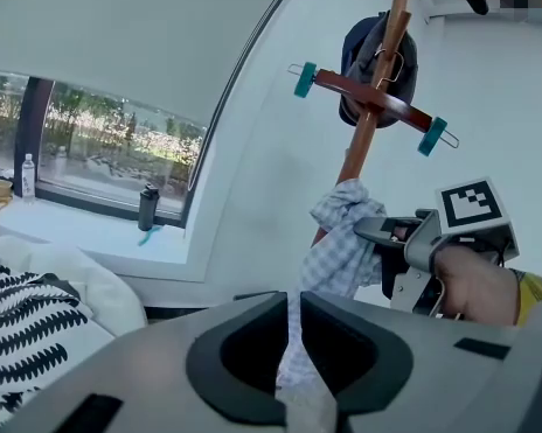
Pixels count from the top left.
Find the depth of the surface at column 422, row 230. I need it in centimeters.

~13.9 centimeters.

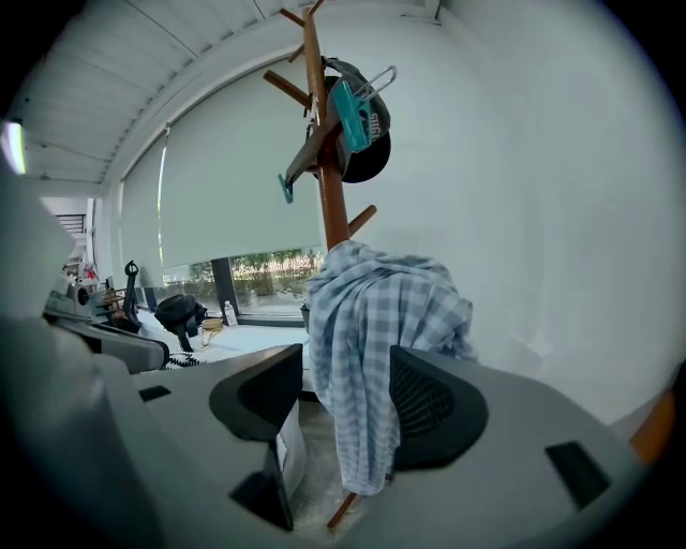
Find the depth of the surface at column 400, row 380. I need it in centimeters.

~7.8 centimeters.

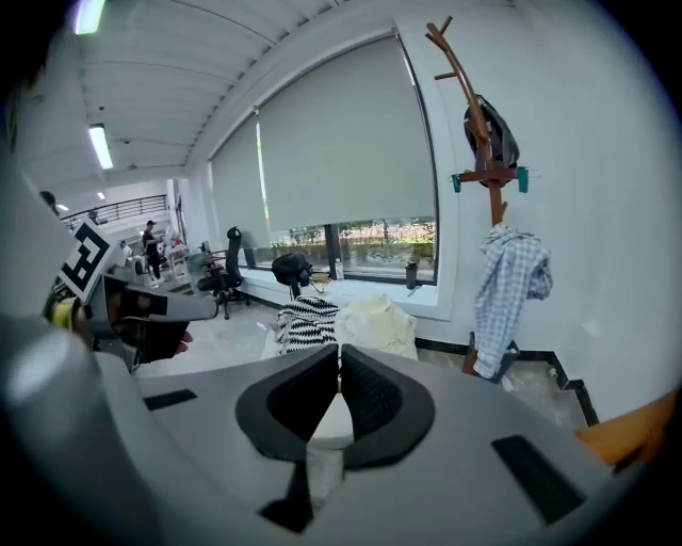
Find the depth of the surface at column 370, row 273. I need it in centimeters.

~147.1 centimeters.

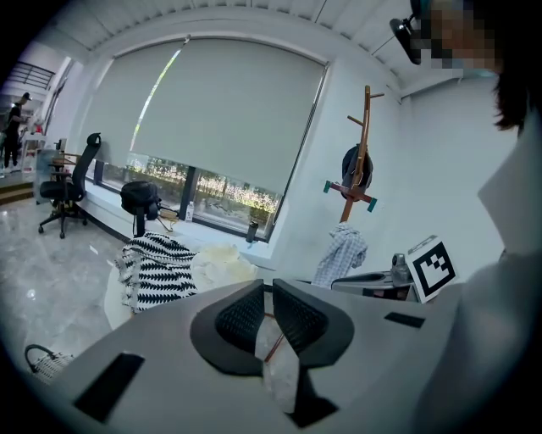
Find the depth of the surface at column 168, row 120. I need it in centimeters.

~87.4 centimeters.

